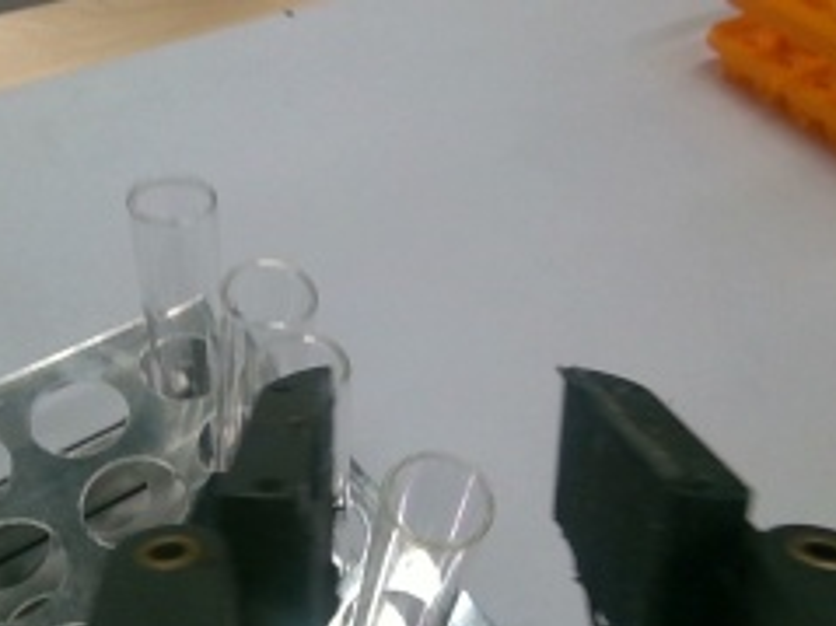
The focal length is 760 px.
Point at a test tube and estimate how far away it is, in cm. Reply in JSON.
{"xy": [173, 201], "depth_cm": 12.9}
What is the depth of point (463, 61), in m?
0.382
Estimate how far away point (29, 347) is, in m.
0.245
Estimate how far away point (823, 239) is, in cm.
32.3
